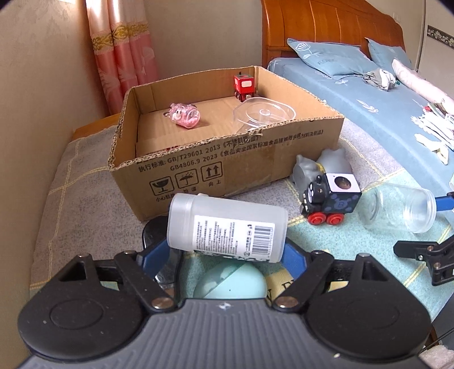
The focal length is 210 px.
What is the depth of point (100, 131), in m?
0.36
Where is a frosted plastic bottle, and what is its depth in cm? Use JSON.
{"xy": [227, 227], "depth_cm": 13.3}
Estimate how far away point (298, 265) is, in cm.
10.7
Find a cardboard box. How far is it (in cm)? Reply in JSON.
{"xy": [227, 158], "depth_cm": 19.4}
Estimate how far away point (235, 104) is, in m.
0.37
